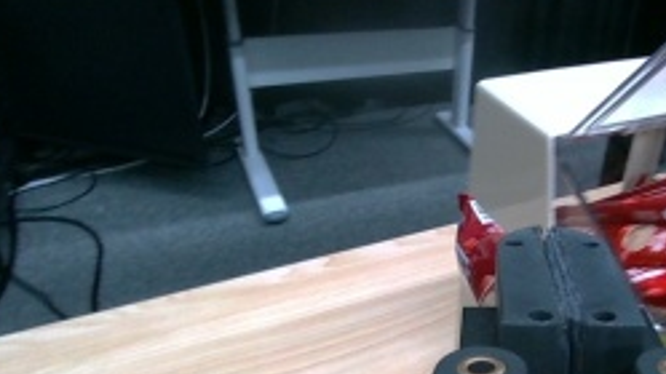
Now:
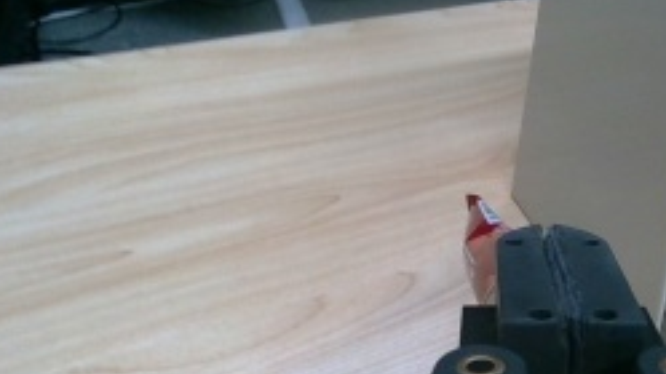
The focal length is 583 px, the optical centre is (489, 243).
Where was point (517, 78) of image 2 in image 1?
[454, 298]
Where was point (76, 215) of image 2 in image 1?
out of view
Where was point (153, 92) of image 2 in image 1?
[181, 333]
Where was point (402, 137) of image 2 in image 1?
[370, 358]
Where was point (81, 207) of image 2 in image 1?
out of view
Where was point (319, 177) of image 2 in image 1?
out of view
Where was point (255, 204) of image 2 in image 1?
out of view
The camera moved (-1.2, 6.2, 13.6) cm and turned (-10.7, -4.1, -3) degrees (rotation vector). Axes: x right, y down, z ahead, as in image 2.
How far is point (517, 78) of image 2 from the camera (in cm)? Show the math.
In image 1: (454, 298)
Lens distortion: small
Without the rotation = (454, 298) rotated by (10.7, 4.1, 3) degrees = (496, 188)
Parallax in y = 188 - 78 = 110 px
Pixels from centre = 188 - 243 = -55 px
Depth = (focal length * move down - pixels from centre * move ahead) / parallax = (583 * 6.2 - (-55) * 13.6) / 110 = (3614.6 - (-748)) / 110 = 4362.6 / 110 = 39.7 cm
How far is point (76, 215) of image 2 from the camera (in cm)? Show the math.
In image 1: out of view, so can't triangulate
Depth by eye: about 27.7 cm
